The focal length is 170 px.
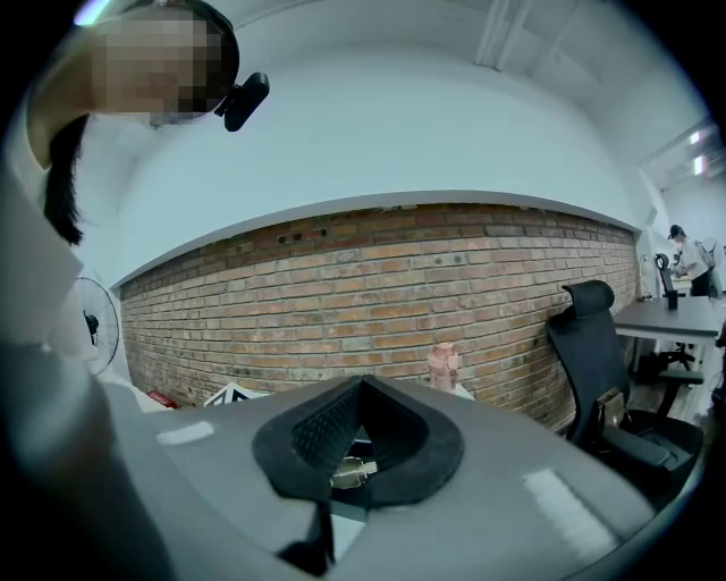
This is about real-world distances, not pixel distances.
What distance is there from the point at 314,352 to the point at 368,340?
0.225m

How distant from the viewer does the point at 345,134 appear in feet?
1.862

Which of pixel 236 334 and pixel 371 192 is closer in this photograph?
pixel 371 192

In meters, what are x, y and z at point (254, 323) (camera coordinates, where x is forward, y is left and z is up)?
(0.696, 0.489, -0.157)

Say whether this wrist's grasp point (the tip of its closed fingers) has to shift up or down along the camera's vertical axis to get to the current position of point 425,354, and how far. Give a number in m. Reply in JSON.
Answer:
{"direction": "down", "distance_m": 0.205}

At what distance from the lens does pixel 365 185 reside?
21.52 inches

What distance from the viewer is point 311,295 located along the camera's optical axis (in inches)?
26.80

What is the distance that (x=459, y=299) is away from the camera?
63.4 cm

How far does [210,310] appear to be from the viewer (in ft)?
2.377

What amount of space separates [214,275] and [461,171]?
122.2 centimetres

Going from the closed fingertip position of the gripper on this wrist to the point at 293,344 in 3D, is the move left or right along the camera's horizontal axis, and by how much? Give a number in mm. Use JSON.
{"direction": "left", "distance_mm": 285}

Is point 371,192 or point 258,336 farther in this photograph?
point 258,336

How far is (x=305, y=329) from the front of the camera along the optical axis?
67.5 cm

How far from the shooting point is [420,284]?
0.650m

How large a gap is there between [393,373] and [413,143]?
3.032ft

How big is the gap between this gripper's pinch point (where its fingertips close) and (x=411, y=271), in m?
0.596

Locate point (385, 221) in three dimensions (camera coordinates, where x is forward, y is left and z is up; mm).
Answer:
(673, -92, 278)

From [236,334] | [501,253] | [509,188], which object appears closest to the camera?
[509,188]

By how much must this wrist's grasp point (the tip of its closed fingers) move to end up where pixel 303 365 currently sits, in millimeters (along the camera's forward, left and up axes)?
(561, 242, -270)

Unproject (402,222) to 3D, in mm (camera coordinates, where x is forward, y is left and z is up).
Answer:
(667, -162, 273)

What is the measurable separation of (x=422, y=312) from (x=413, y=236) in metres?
0.306

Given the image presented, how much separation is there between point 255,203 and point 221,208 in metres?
0.200

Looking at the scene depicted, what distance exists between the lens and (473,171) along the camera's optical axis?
52.1 cm

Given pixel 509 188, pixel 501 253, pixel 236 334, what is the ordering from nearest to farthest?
pixel 509 188, pixel 501 253, pixel 236 334

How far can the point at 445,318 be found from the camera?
0.634 meters

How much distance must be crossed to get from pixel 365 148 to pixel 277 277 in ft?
2.113
